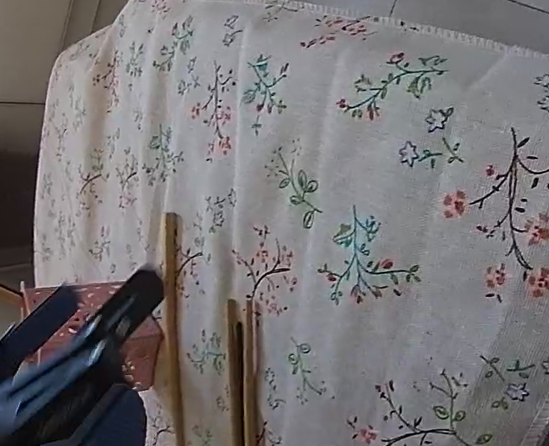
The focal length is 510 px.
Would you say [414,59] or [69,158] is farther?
[69,158]

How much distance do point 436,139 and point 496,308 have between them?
7.1cm

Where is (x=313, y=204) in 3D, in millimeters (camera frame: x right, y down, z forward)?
(20, -9, 257)

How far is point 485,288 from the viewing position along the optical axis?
0.592ft

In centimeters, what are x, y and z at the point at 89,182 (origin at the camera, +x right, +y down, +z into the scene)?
(-18.8, -4.2, 49.6)

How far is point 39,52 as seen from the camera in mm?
1222

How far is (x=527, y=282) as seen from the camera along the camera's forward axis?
0.166m

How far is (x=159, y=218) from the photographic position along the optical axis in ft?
1.275

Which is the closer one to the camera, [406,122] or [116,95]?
[406,122]

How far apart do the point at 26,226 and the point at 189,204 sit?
968 mm

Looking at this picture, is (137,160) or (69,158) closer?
(137,160)

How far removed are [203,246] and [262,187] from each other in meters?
0.075

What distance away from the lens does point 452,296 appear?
0.192 meters

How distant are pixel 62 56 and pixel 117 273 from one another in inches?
12.80

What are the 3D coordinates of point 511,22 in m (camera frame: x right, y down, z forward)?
(0.219, -0.194, 0.424)

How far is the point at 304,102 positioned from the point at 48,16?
122.1 cm

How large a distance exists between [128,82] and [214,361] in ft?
0.841

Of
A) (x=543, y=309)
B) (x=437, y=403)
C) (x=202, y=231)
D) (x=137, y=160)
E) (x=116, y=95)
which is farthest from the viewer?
(x=116, y=95)

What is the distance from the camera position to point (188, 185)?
350mm

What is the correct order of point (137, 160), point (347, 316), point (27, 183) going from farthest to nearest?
point (27, 183), point (137, 160), point (347, 316)

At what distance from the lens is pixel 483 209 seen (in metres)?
0.181

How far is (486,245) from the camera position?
0.179 m

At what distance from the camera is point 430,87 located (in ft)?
0.650
